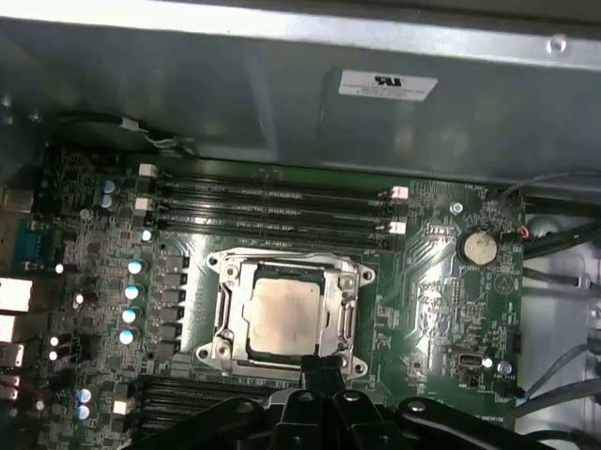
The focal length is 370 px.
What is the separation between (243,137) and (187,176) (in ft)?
0.179

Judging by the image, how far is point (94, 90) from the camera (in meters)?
0.153

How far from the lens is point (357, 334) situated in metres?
0.224

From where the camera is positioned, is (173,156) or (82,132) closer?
(82,132)

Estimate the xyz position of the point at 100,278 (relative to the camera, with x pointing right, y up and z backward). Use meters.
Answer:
(-0.120, -0.030, -0.226)

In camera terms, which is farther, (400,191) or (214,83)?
(400,191)

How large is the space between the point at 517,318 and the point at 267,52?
21.3 cm

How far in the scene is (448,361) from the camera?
8.79 inches

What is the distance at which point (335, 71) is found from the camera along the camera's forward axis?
0.116 m

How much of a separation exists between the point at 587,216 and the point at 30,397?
0.367 meters

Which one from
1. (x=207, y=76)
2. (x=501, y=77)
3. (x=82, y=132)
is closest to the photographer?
(x=501, y=77)

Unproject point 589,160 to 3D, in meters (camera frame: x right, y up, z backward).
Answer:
(0.138, 0.032, -0.174)

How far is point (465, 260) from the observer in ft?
0.743

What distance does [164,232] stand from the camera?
8.99 inches

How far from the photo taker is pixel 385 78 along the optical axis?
0.383 ft

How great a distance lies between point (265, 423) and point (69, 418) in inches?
7.14

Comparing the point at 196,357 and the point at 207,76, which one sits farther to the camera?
the point at 196,357

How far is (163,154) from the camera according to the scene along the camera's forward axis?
0.229m

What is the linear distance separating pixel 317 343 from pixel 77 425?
5.97 inches

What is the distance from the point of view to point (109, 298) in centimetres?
22.5

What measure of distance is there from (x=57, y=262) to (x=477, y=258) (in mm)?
255

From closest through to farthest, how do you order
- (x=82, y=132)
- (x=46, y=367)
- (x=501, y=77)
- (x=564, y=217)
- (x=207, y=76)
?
1. (x=501, y=77)
2. (x=207, y=76)
3. (x=82, y=132)
4. (x=46, y=367)
5. (x=564, y=217)

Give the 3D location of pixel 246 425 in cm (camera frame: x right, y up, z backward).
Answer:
(-1.4, -5.2, -9.9)
